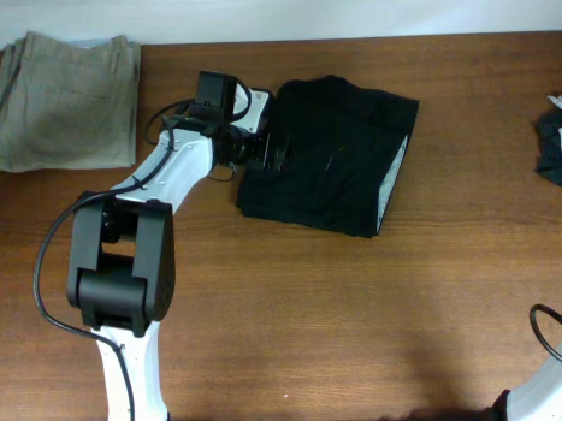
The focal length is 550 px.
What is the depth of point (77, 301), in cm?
54.6
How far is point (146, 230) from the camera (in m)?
0.530
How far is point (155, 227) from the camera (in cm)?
52.8
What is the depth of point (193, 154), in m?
0.658
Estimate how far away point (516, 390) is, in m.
0.683
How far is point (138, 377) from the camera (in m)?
0.602
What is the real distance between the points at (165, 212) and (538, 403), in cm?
46.5
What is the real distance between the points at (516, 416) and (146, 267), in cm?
47.1
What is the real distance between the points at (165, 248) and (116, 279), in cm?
5.8
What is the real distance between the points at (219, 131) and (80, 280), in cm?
28.0
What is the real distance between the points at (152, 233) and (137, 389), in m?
0.199
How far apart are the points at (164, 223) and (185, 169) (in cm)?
12.5
